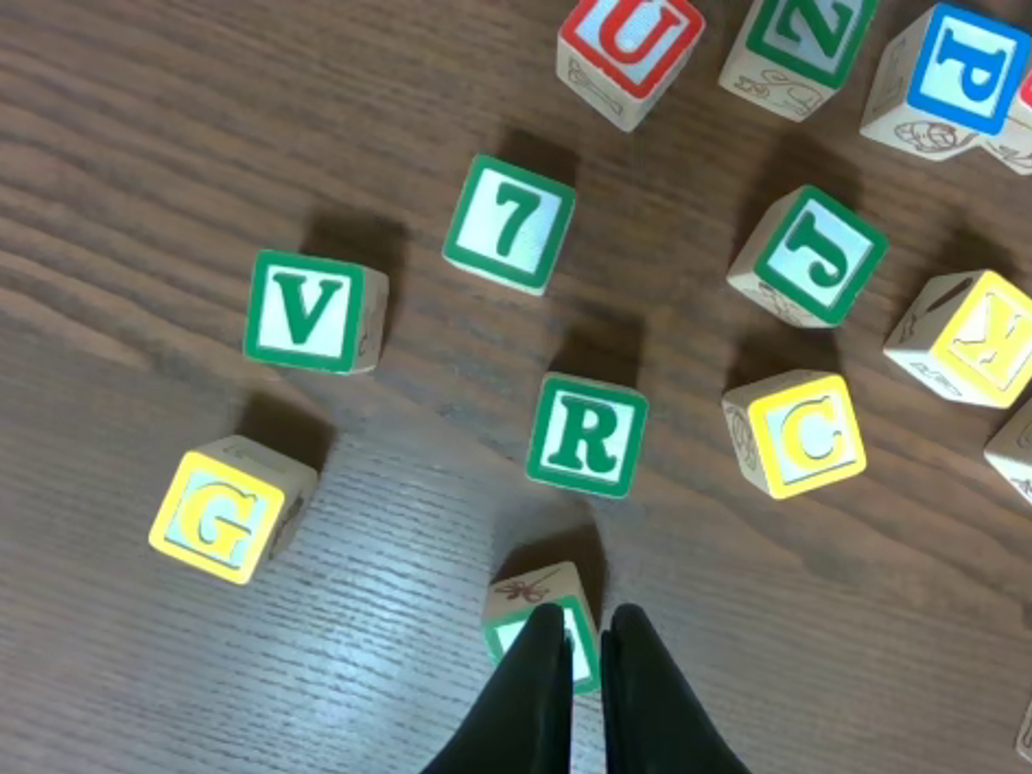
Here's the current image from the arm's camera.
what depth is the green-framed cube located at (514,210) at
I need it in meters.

approximately 0.19 meters

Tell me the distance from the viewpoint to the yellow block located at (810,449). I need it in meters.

approximately 0.20 meters

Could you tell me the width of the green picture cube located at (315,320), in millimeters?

approximately 36 millimeters

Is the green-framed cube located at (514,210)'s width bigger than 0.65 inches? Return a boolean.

true

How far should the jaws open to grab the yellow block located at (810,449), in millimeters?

approximately 29 millimeters

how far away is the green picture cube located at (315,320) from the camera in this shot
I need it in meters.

approximately 0.19 meters

